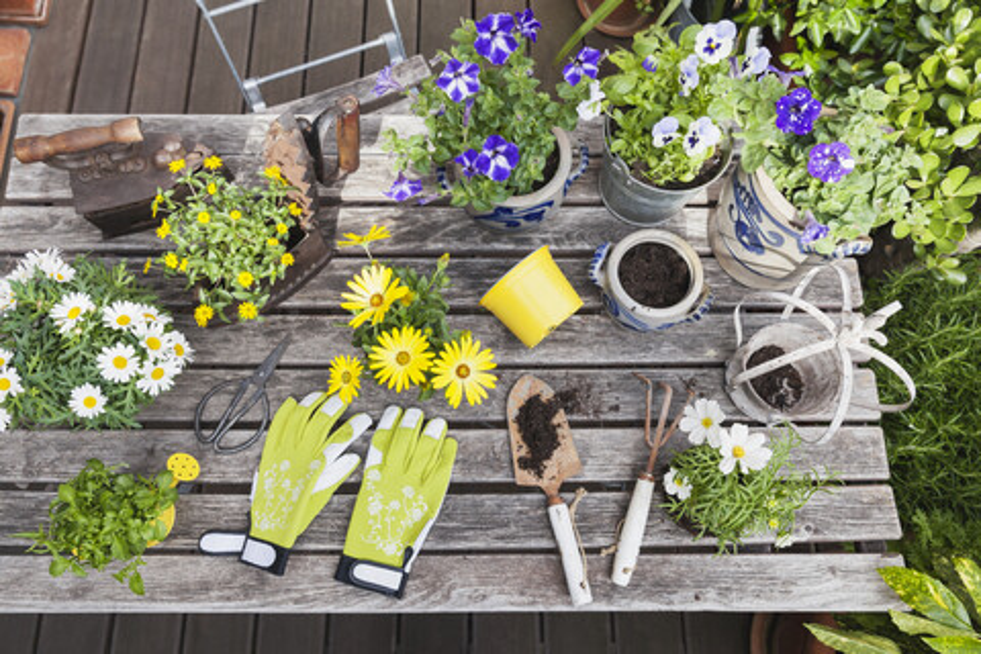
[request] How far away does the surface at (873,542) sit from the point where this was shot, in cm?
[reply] The surface at (873,542) sits about 102.8 cm away.
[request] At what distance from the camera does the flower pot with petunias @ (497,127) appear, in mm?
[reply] Maybe 928 mm.
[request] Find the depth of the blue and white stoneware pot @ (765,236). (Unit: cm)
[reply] It's about 95.7 cm away.
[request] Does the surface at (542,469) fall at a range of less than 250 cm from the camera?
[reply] Yes
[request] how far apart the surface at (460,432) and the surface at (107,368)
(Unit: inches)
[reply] That's roughly 16.3 in.
